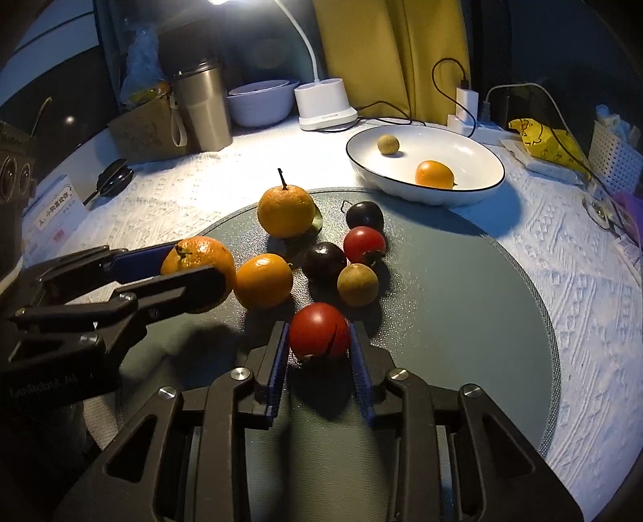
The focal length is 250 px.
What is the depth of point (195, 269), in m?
0.10
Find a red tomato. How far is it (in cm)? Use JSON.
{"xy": [318, 329], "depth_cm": 10.9}
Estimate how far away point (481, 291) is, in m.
0.14
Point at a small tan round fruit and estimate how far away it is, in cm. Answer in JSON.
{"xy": [358, 285], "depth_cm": 13.5}
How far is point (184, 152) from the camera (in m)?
0.37
